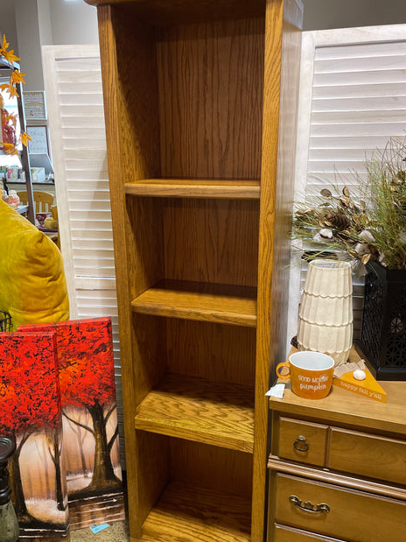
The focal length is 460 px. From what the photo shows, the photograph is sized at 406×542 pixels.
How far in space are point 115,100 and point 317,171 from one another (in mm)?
707

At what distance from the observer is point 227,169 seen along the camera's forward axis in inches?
61.9

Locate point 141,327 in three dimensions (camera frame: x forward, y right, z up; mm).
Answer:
(1555, -208, -192)

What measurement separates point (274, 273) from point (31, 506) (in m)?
1.20

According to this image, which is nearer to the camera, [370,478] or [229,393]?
[370,478]

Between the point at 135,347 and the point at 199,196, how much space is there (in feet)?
1.79

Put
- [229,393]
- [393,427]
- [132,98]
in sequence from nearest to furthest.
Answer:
[393,427] → [132,98] → [229,393]

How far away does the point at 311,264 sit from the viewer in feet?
4.50

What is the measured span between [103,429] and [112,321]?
0.44 m

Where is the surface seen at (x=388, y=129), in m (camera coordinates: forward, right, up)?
(1.49, 0.59, 0.45)

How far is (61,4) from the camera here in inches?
228

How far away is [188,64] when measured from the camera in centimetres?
153

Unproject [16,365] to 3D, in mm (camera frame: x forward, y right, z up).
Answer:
(1517, -618, -313)

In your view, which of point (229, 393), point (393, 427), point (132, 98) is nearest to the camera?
point (393, 427)

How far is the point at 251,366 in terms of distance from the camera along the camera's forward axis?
171 centimetres

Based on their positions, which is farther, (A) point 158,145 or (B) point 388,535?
(A) point 158,145

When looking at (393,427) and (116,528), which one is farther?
(116,528)

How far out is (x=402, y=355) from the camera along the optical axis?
134cm

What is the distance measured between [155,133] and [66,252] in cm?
64

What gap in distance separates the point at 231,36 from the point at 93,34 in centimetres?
517

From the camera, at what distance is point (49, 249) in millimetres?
1567

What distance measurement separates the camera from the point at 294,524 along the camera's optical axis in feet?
4.41

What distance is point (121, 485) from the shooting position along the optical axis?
1.80m
